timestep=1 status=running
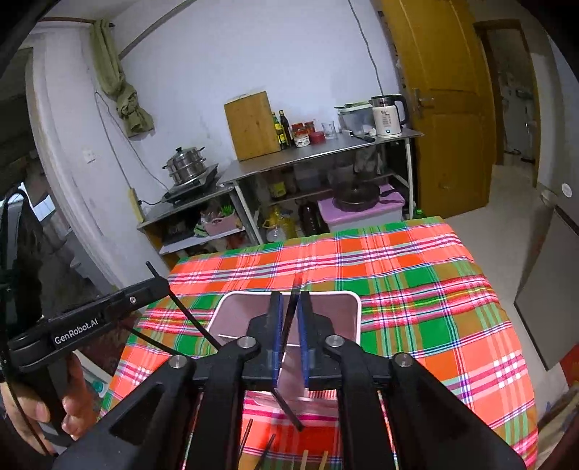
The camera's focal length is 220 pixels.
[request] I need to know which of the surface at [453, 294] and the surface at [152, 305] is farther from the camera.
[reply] surface at [152, 305]
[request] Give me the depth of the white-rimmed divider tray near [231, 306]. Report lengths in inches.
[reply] 9.6
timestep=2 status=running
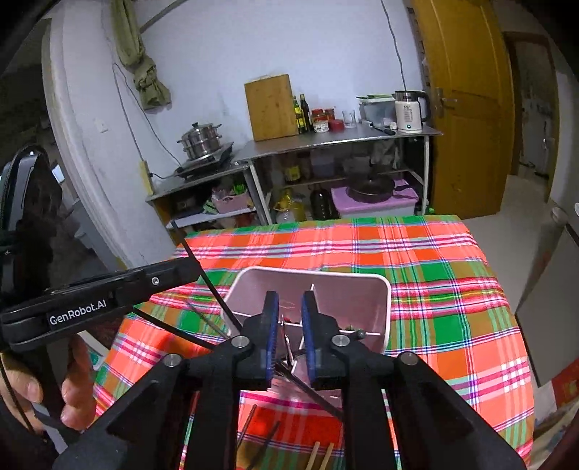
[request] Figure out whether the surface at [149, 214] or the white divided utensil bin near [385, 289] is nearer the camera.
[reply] white divided utensil bin near [385, 289]
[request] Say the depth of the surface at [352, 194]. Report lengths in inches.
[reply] 52.3
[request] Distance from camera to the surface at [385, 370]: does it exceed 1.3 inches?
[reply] yes
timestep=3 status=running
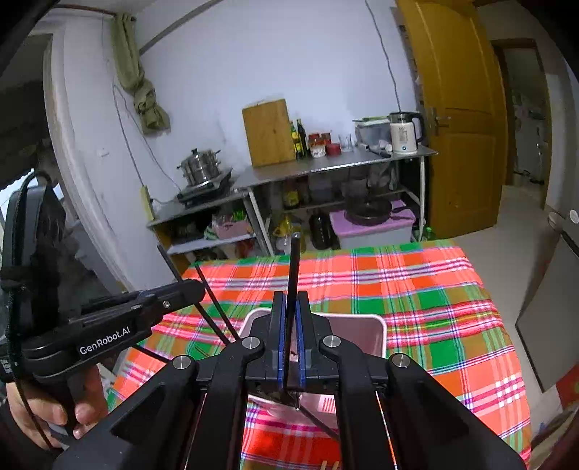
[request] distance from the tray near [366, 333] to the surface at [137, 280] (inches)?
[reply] 56.6
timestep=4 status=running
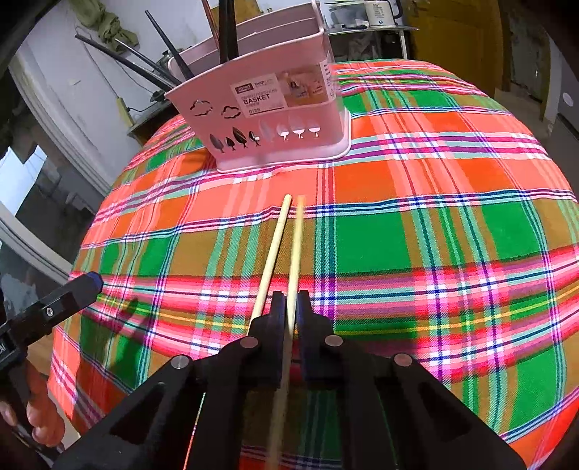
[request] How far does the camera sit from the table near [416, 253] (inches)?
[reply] 4.6
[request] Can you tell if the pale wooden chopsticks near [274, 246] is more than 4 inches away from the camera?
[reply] yes
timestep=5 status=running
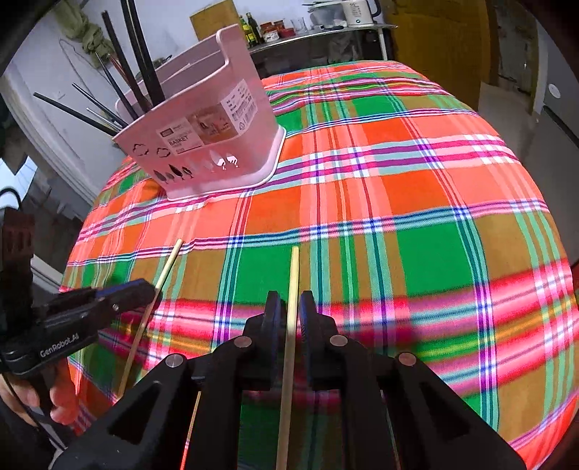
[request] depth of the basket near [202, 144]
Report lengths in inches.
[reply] 6.5
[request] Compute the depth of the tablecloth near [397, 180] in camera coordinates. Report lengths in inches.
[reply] 5.8
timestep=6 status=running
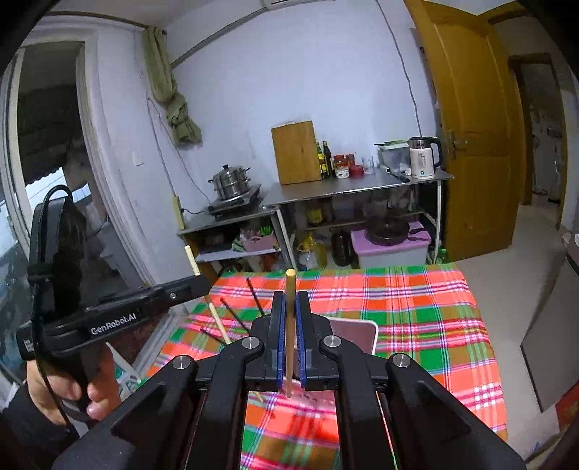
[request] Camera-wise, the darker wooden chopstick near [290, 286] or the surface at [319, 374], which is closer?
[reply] surface at [319, 374]
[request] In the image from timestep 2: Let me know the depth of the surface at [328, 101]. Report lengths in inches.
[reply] 50.2
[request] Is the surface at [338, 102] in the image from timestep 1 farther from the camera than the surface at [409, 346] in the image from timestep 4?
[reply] yes
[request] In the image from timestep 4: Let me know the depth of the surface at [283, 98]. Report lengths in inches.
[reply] 5.7
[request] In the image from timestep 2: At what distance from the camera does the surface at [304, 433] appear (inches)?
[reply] 7.5
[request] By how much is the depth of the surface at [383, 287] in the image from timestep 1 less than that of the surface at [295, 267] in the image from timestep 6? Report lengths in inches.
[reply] 47.0
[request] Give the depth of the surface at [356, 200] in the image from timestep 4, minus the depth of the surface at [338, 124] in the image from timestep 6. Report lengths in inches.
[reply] -49.8
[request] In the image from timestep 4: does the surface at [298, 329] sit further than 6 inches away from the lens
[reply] no
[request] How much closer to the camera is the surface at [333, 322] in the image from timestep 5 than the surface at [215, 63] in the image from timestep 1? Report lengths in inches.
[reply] 40.1
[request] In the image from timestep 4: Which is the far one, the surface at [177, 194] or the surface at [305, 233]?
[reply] surface at [177, 194]
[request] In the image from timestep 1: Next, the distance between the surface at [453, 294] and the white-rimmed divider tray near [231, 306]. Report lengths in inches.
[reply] 12.8
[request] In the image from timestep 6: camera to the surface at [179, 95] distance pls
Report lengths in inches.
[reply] 53.3
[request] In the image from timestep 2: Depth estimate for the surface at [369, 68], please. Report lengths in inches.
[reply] 42.8
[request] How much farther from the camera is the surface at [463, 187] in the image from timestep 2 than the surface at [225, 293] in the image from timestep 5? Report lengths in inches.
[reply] 40.9
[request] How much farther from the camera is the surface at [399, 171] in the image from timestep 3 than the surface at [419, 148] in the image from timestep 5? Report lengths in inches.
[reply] 50.5
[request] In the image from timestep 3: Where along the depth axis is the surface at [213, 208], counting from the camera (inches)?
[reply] 54.4
